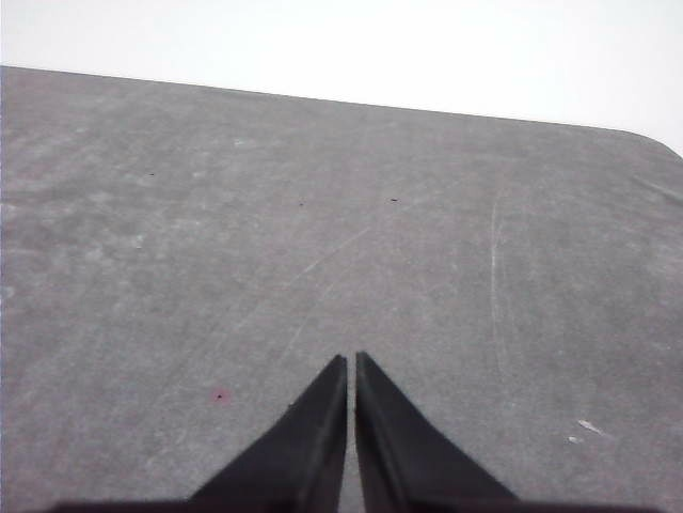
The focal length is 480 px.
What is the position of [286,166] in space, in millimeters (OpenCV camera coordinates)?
(-66, -91, 495)

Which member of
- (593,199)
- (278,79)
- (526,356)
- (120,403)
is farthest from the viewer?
(278,79)

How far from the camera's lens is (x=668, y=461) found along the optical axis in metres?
0.242

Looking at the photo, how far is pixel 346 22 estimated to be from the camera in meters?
0.642

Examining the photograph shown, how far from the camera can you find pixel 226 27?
65.3cm

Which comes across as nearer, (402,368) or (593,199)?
(402,368)

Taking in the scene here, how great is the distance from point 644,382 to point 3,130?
0.612 m

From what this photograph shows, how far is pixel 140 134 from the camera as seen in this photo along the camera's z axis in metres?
0.528

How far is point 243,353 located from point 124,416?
6.7 centimetres

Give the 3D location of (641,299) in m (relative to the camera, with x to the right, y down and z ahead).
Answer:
(0.213, 0.033, 0.355)

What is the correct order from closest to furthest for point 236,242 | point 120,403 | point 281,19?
point 120,403
point 236,242
point 281,19

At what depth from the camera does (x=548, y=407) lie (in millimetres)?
264

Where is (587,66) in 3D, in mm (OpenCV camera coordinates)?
(320, -254, 656)

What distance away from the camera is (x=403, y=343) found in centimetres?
29.6

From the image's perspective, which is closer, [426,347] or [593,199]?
[426,347]

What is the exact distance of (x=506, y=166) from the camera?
0.548 metres

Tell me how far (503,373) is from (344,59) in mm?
521

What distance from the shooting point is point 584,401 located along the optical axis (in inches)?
10.64

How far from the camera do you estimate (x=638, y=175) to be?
0.559 meters

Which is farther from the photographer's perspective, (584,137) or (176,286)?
(584,137)

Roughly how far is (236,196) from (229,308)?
0.504ft

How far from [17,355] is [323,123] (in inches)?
17.31

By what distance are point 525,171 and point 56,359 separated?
1.549ft
